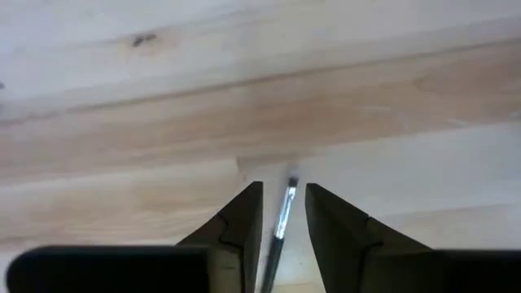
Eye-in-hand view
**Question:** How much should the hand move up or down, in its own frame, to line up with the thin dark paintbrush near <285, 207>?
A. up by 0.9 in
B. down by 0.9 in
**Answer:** B.

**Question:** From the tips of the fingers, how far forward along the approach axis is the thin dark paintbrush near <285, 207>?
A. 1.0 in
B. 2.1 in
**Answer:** A.

